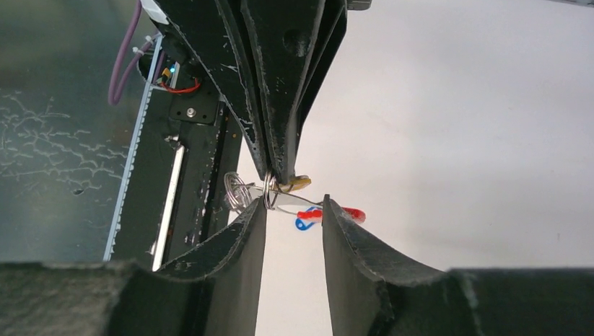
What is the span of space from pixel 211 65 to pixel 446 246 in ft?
1.61

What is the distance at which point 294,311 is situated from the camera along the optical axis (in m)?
0.45

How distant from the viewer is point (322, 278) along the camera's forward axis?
1.501 feet

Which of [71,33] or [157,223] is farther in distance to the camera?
[71,33]

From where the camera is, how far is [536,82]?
55.9 cm

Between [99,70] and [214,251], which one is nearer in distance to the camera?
[214,251]

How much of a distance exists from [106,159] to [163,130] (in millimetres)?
93

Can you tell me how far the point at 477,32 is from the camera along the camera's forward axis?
571 mm

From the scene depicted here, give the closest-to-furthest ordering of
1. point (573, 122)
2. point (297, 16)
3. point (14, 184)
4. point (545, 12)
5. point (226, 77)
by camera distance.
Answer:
point (297, 16)
point (226, 77)
point (14, 184)
point (573, 122)
point (545, 12)

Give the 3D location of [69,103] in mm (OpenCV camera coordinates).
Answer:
(-352, -100, 476)

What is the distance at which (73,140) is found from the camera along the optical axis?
465 mm

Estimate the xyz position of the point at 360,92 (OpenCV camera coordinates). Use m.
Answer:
(0.107, -0.127, 0.526)

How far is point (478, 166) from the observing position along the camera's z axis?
1.692 ft

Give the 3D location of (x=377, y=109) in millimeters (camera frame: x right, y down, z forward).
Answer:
(134, -99, 522)

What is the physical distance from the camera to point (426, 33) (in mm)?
561

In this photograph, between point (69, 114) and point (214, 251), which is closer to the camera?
point (214, 251)

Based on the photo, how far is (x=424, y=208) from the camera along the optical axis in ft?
1.62

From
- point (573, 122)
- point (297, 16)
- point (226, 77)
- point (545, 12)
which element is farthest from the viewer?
point (545, 12)

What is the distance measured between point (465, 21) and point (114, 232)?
693mm

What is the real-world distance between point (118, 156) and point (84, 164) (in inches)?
1.93

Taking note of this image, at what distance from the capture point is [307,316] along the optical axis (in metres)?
0.45

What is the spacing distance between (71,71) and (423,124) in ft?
1.89

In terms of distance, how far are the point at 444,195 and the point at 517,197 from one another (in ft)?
0.42
